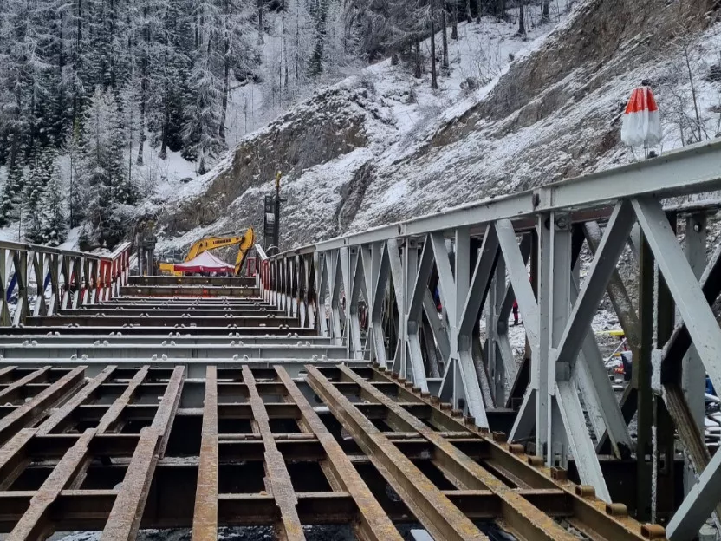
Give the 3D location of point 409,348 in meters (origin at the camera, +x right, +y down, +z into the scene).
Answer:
(0.42, 0.66, 6.07)

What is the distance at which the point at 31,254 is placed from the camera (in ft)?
36.9

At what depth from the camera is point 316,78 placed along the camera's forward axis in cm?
6432

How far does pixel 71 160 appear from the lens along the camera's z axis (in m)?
64.6

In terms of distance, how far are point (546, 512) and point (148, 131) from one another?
73885 millimetres

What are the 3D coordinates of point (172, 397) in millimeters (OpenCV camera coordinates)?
(-1408, 953, 5287)

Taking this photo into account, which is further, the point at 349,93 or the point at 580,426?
the point at 349,93

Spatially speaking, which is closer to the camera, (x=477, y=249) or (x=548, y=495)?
(x=548, y=495)

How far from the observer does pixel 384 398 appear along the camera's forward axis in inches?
212

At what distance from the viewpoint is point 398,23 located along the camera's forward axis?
53583 millimetres

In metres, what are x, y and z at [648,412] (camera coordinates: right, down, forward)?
(1.65, 0.81, 4.07)

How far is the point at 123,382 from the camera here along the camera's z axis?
6.11 meters

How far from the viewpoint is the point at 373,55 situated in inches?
2248

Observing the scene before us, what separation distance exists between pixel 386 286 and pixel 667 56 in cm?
1707

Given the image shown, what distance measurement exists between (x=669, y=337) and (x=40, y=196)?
212 ft

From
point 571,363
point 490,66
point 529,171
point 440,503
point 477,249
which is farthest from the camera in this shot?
point 490,66

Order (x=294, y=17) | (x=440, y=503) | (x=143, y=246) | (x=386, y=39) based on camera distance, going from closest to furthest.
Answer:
(x=440, y=503)
(x=143, y=246)
(x=386, y=39)
(x=294, y=17)

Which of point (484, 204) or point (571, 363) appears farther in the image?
point (484, 204)

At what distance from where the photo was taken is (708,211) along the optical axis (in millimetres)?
4233

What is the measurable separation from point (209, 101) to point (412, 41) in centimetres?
2549

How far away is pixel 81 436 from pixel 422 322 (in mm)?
3962

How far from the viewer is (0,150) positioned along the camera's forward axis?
7248cm

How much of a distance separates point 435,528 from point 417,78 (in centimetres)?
4811
